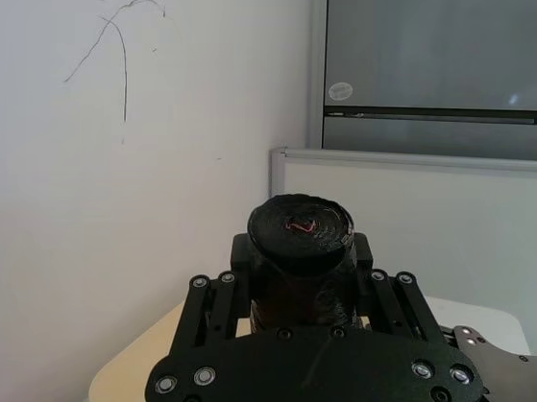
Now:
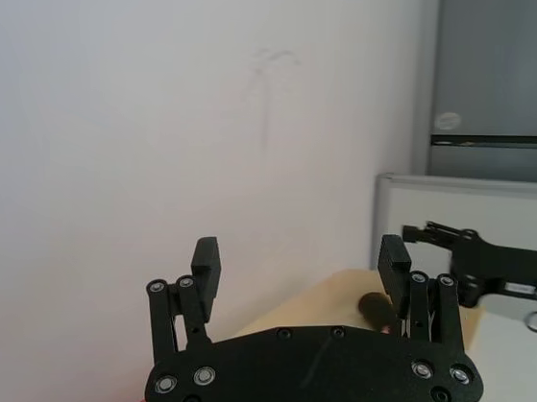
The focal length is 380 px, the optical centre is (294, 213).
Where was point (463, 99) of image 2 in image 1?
[354, 69]
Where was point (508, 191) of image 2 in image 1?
[400, 163]
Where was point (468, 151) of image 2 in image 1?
[360, 122]
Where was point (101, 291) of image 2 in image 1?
out of view
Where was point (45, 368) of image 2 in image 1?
out of view
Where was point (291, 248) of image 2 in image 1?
[176, 236]
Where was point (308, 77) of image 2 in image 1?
[184, 34]
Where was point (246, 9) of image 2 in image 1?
out of view
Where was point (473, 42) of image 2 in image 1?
[362, 10]
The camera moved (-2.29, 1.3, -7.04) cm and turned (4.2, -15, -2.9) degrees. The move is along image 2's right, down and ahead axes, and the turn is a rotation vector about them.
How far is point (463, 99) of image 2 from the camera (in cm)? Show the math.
In image 1: (354, 69)
Lens distortion: small
Corrected for the turn = (354, 69) rotated by (-4.2, 15, 2.9) degrees = (467, 96)
Shift in x = 467 − 463 = 4 px, too small to triangulate
Depth ≈ 112.7 cm
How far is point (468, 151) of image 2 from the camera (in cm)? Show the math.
In image 1: (360, 122)
Lens distortion: small
Corrected for the turn = (360, 122) rotated by (-4.2, 15, 2.9) degrees = (472, 151)
Shift in x = 472 − 468 = 4 px, too small to triangulate
Depth ≈ 113.9 cm
